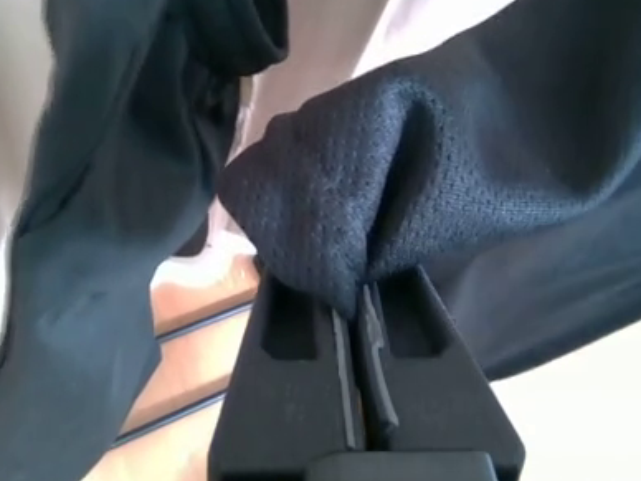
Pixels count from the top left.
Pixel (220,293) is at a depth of 1.29m.
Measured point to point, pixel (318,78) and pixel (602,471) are 1.20m apart.
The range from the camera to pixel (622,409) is 1.46m.
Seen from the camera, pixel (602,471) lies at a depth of 1.36m.
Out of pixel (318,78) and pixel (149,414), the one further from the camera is pixel (149,414).
